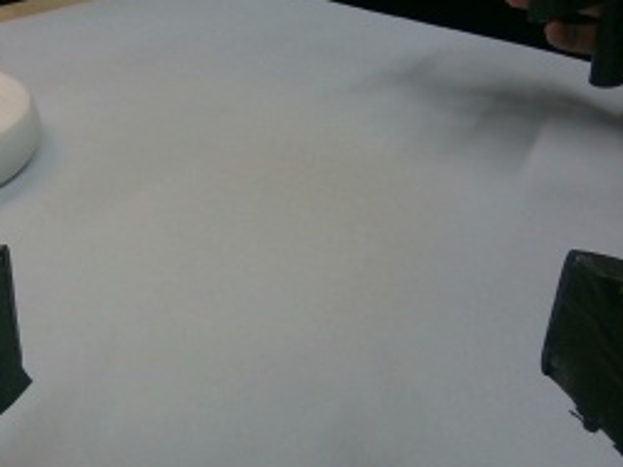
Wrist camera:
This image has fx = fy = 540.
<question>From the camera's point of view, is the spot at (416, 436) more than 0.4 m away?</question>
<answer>No.</answer>
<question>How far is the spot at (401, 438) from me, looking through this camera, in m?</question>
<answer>0.182 m.</answer>
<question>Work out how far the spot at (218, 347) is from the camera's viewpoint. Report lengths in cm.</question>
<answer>19.8 cm.</answer>
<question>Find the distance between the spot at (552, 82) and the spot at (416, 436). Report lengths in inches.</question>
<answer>16.2 in.</answer>
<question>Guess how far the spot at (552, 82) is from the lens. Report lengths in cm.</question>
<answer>50.3 cm.</answer>
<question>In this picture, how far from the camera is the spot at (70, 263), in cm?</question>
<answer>21.7 cm.</answer>
